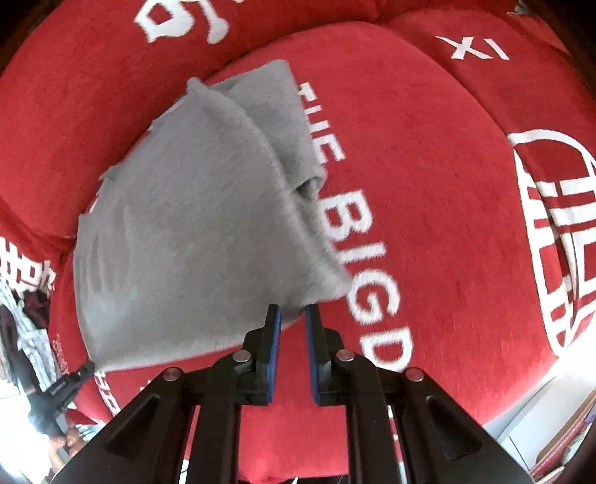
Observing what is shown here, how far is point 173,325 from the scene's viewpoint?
0.532 ft

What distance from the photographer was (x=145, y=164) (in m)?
0.21

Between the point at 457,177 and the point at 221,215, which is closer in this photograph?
the point at 457,177

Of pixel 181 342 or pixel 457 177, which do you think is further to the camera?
pixel 181 342

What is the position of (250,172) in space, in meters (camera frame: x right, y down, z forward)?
(-0.030, -0.057, 0.155)

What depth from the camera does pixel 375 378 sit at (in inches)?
2.52

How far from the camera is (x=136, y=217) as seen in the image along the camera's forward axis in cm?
19.7

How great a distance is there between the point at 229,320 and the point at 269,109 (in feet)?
0.55

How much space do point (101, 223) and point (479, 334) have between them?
0.42 m

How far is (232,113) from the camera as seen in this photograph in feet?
0.55

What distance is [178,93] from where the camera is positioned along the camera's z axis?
0.22 m

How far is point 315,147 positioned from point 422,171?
75 millimetres

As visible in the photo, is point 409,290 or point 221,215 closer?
point 409,290

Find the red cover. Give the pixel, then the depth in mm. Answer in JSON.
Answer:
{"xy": [447, 186], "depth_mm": 119}

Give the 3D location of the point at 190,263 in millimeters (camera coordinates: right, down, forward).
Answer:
(-78, 8, 164)

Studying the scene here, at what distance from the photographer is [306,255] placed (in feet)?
0.44

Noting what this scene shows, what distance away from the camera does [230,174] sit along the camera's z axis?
0.16 metres

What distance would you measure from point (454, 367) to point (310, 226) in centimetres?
13.4
